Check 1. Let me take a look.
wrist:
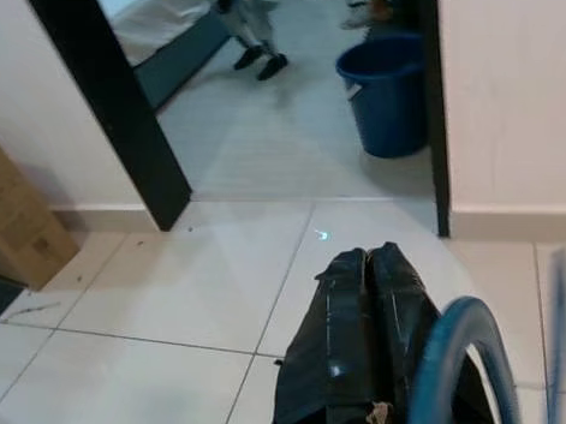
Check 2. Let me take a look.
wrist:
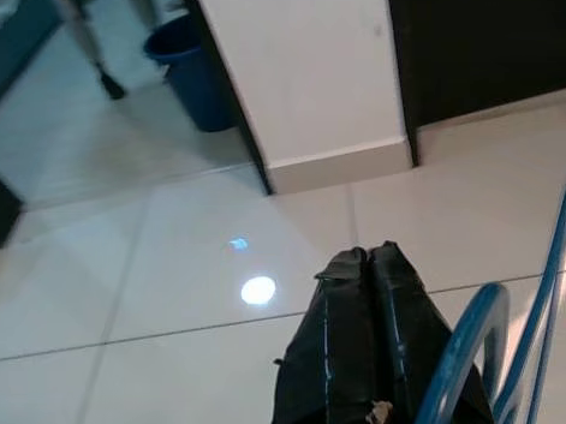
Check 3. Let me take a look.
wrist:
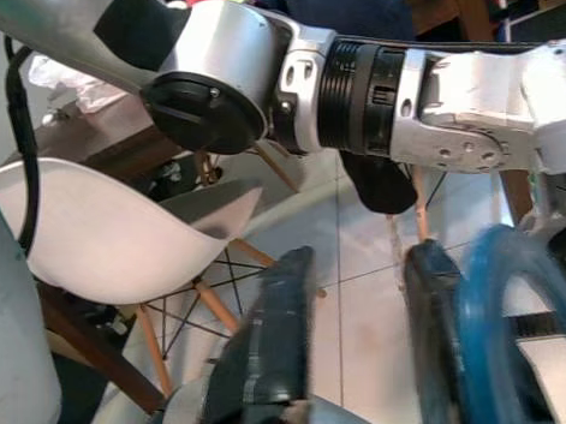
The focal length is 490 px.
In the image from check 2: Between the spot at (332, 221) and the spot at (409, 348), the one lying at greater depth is the spot at (332, 221).
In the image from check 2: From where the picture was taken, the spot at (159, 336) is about 0.95 meters away.
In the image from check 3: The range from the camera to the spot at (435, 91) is 0.24 meters.
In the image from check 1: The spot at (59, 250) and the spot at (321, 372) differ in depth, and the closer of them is the spot at (321, 372).
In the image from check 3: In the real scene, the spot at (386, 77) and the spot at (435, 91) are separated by 0.03 meters, point to point.
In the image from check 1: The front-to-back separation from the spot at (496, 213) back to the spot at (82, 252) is 0.39 meters.
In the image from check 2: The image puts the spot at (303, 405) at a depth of 0.06 meters.
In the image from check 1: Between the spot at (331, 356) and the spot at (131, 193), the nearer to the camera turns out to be the spot at (331, 356).
